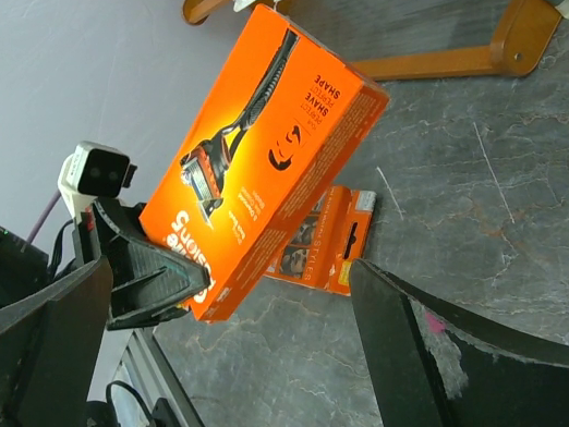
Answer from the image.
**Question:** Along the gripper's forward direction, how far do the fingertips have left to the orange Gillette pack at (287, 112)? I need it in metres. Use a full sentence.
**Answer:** The gripper's remaining advance to be level with the orange Gillette pack at (287, 112) is 0.107 m.

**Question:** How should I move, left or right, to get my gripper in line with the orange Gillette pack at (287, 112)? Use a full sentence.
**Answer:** To line up with the orange Gillette pack at (287, 112), the gripper must shift right.

